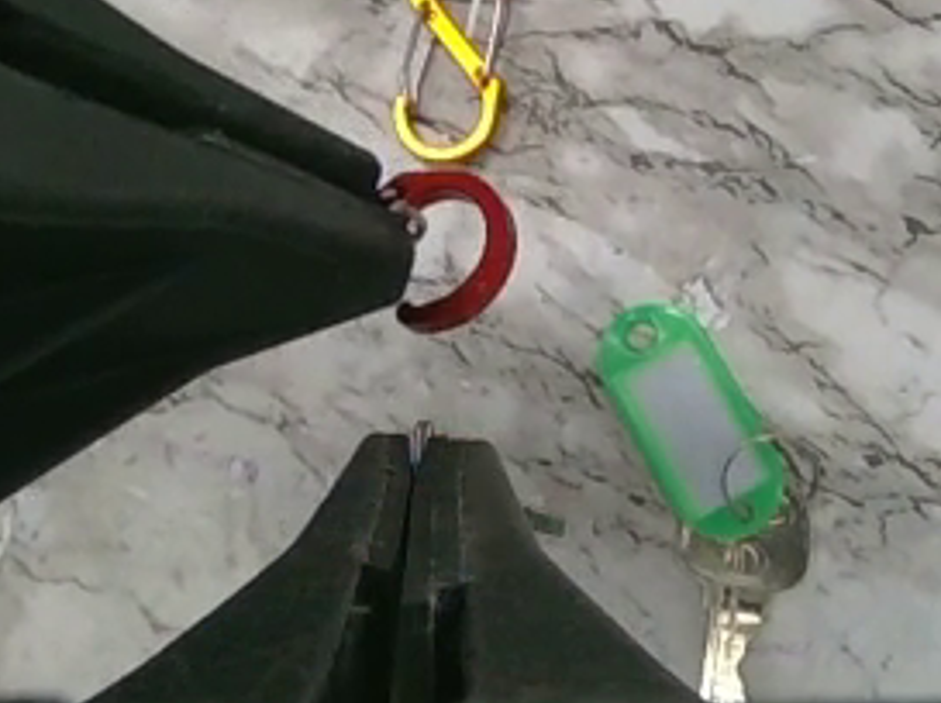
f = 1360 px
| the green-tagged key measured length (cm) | 4.8 |
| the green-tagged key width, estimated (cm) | 2.2 |
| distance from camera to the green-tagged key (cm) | 25.5 |
